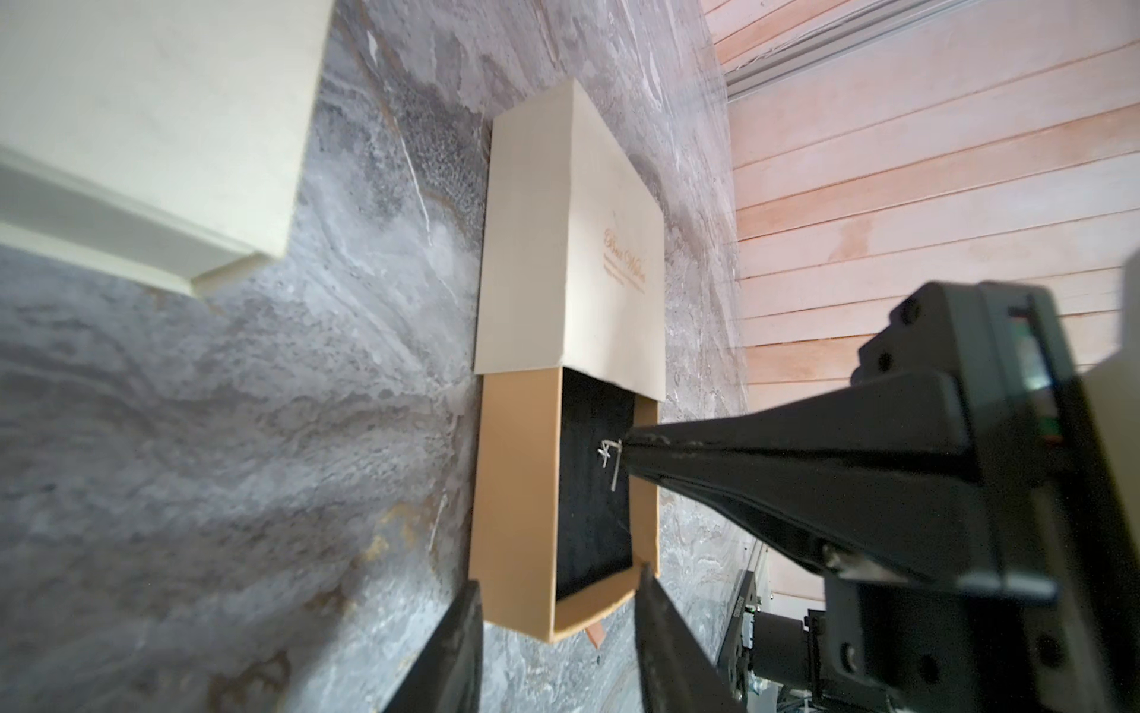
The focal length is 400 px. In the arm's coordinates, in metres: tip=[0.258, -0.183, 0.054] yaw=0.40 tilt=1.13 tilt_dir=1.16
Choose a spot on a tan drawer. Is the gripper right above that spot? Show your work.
Tan drawer: pixel (515, 494)
Spot straight below the gripper: (444, 565)
Gap right in the image: about 0.007 m
Gap up in the image: about 0.019 m
Image right, in the arm's axes = (cos(yaw), sin(yaw)) = (cos(0.40), sin(0.40)) = (0.921, 0.389)
Image up, in the arm's axes = (-sin(yaw), cos(yaw)) = (-0.389, 0.921)
Move = gap right * image right + gap up * image up = 0.007 * (0.921, 0.389) + 0.019 * (-0.389, 0.921) = (-0.001, 0.020) m
Goal = tip + move = (0.258, -0.183) + (-0.001, 0.020) = (0.257, -0.163) m
Length of the move = sqrt((-0.001)^2 + 0.020^2) = 0.02002 m
Lined up (within 0.02 m)? 0.02002 >= 0.02, so no
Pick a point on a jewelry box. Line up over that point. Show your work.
Jewelry box: pixel (574, 248)
Spot straight below the gripper: (444, 565)
Gap right in the image: about 0.008 m
Gap up in the image: about 0.086 m
Image right, in the arm's axes = (cos(yaw), sin(yaw)) = (cos(0.40), sin(0.40)) = (0.921, 0.389)
Image up, in the arm's axes = (-sin(yaw), cos(yaw)) = (-0.389, 0.921)
Move = gap right * image right + gap up * image up = 0.008 * (0.921, 0.389) + 0.086 * (-0.389, 0.921) = (-0.026, 0.082) m
Goal = tip + move = (0.258, -0.183) + (-0.026, 0.082) = (0.232, -0.101) m
Length of the move = sqrt((-0.026)^2 + 0.082^2) = 0.086 m
Lined up already (within 0.02 m)? 0.086 >= 0.02, so no
